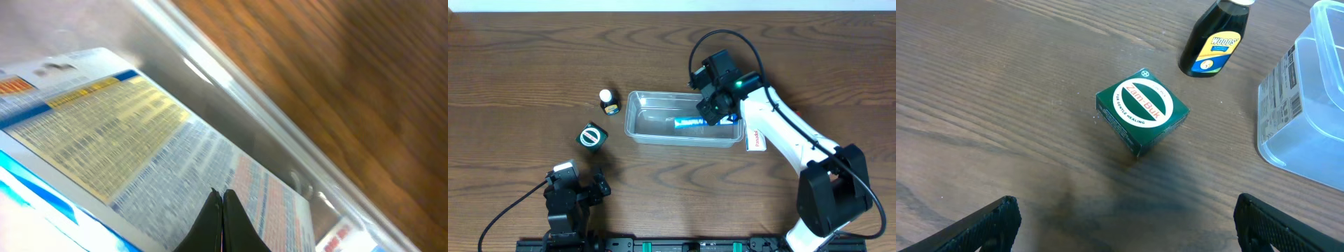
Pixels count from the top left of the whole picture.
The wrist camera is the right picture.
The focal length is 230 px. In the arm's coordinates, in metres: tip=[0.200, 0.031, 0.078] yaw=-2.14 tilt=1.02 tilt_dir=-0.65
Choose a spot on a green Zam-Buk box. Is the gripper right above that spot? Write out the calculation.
Green Zam-Buk box: pixel (1140, 111)
Going straight down, the gripper lands at: (1103, 234)
Gap right in the image ≈ 0.027 m
Gap up in the image ≈ 0.098 m
Image right, in the arm's axes = (cos(yaw), sin(yaw)) = (cos(-2.14), sin(-2.14)) = (-0.539, -0.842)
Image up, in the arm's axes = (-sin(yaw), cos(yaw)) = (0.842, -0.539)
Move = gap right × image right + gap up × image up = 0.027 × (-0.539, -0.842) + 0.098 × (0.842, -0.539) = (0.068, -0.076) m
Goal = tip + move = (0.200, 0.031) + (0.068, -0.076) = (0.268, -0.045) m
Length of the move = √(0.068² + (-0.076)²) = 0.102 m
Lined up (within 0.02 m)? 0.102 ≥ 0.02, so no
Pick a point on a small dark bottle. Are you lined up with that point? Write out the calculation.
Small dark bottle: pixel (1214, 42)
Going straight down, the gripper lands at: (1103, 234)
Gap right in the image ≈ 0.101 m
Gap up in the image ≈ 0.171 m
Image right, in the arm's axes = (cos(yaw), sin(yaw)) = (cos(-2.14), sin(-2.14)) = (-0.539, -0.842)
Image up, in the arm's axes = (-sin(yaw), cos(yaw)) = (0.842, -0.539)
Move = gap right × image right + gap up × image up = 0.101 × (-0.539, -0.842) + 0.171 × (0.842, -0.539) = (0.090, -0.177) m
Goal = tip + move = (0.200, 0.031) + (0.090, -0.177) = (0.290, -0.146) m
Length of the move = √(0.090² + (-0.177)²) = 0.199 m
Lined up (within 0.02 m)? 0.199 ≥ 0.02, so no
